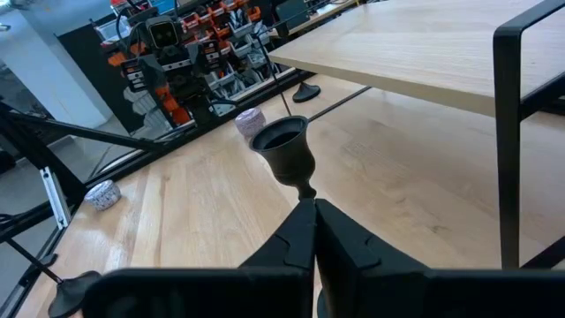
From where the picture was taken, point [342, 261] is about 6.7 cm away.
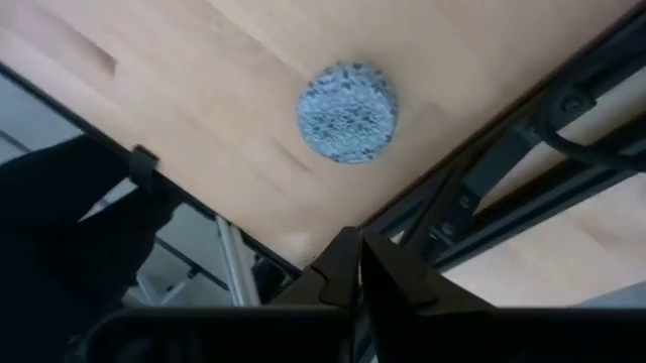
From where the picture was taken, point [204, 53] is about 25.4 cm away.
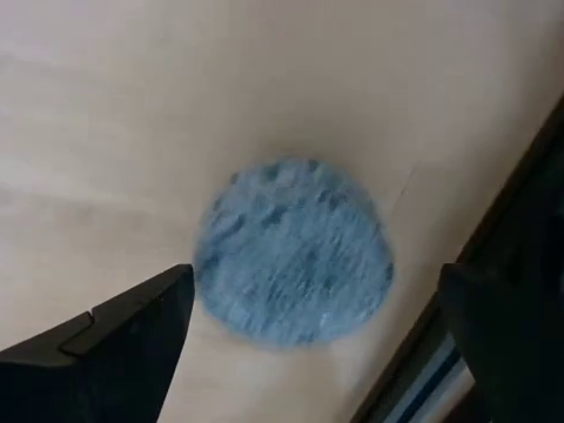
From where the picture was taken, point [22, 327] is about 18.8 cm away.
